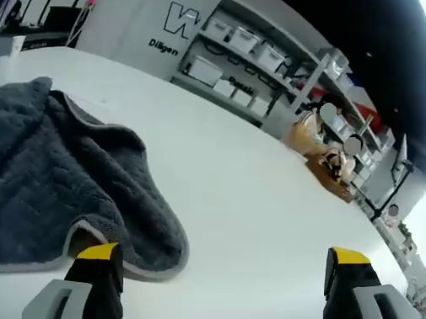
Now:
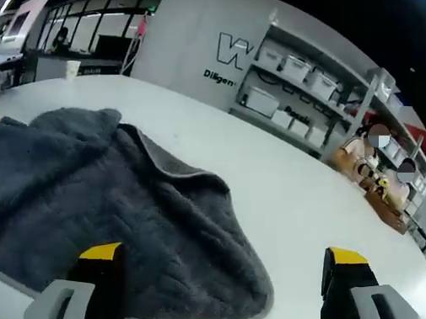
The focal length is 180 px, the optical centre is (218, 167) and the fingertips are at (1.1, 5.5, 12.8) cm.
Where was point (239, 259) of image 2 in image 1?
[150, 210]
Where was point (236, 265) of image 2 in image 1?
[147, 215]
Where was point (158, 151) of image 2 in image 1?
[79, 110]
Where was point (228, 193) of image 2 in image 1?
[144, 151]
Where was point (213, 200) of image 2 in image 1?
[129, 159]
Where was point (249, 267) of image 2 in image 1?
[161, 218]
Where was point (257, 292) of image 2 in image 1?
[171, 247]
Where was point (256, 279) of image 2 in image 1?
[168, 232]
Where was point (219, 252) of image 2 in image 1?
[130, 201]
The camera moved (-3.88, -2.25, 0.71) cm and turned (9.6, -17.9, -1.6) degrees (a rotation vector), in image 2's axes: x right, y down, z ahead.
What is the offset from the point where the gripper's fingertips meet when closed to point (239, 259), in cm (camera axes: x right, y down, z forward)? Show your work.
In image 1: (150, 210)
Lens distortion: too large to triangulate
Depth ≈ 16.5 cm
Right of the camera ≈ 2.1 cm
Down from the camera ≈ 9.4 cm
Offset = (right, down, depth) − fingertips = (2.1, 9.4, 16.5) − (1.1, 5.5, 12.8) = (1.0, 3.9, 3.7) cm
Would the fingertips close on that exact spot? no
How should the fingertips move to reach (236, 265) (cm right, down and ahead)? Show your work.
In image 1: (147, 215)
Lens distortion: too large to triangulate
Depth ≈ 16.1 cm
Right of the camera ≈ 1.8 cm
Down from the camera ≈ 9.9 cm
Offset = (right, down, depth) − fingertips = (1.8, 9.9, 16.1) − (1.1, 5.5, 12.8) = (0.7, 4.4, 3.3) cm
Would the fingertips close on that exact spot? no
